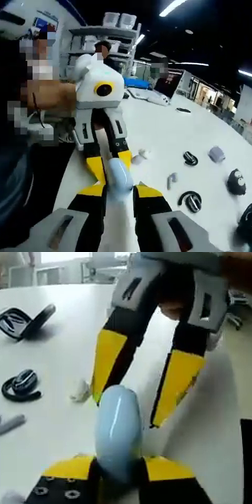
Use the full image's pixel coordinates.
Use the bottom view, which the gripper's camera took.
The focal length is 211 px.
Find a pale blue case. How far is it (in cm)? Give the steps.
Location: (117, 432)
Opposite edges: (95, 437), (142, 437)
Size in the image = 142 − 95 = 47 px
Real size ≈ 2.1 cm
Distance = focal length × real size ÷ size in the image = 211 × 2.1 ÷ 47 = 9.4 cm
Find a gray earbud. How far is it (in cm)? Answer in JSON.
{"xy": [5, 422], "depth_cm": 14.4}
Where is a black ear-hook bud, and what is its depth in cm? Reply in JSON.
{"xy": [21, 386], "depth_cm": 18.5}
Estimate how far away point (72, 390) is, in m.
0.186
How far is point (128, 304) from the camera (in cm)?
14.9
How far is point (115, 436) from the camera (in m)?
0.089
